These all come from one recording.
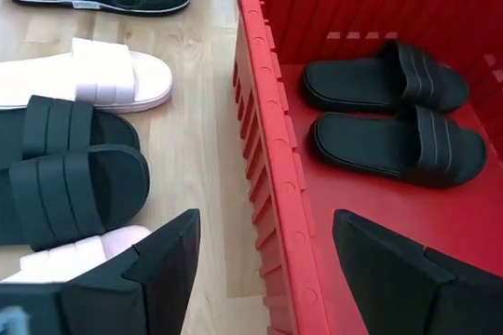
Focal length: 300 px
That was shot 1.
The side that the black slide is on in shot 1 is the left.
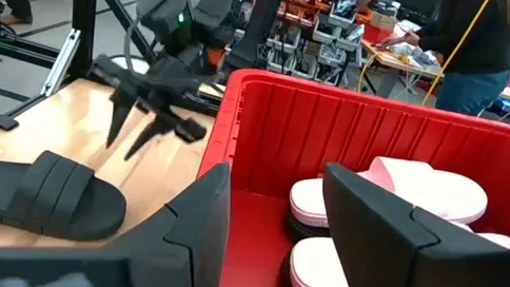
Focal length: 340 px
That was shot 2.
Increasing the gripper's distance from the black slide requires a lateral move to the right.
